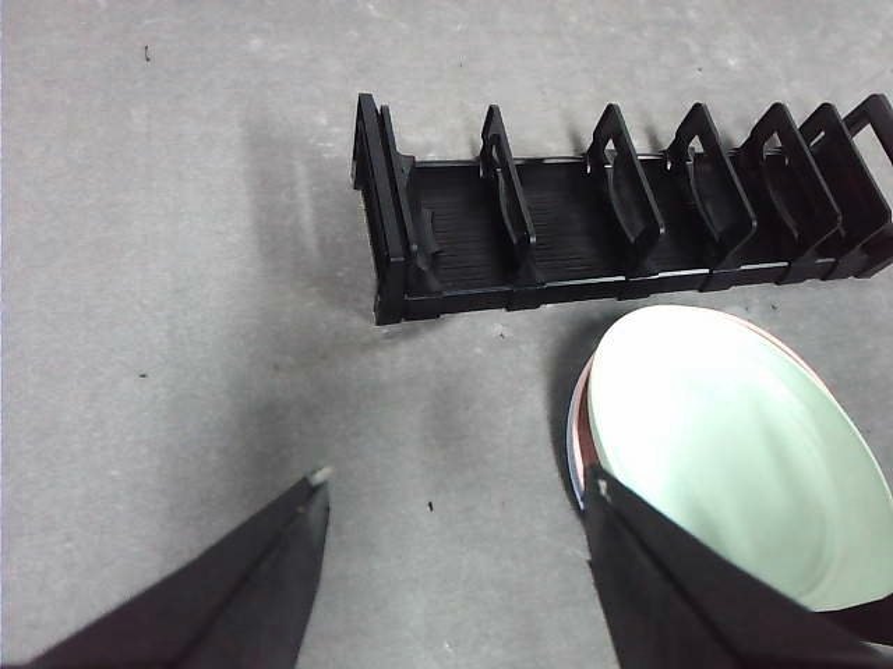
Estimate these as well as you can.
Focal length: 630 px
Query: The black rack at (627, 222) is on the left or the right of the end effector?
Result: right
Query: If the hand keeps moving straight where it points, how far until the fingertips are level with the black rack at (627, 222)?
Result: approx. 32.9 cm
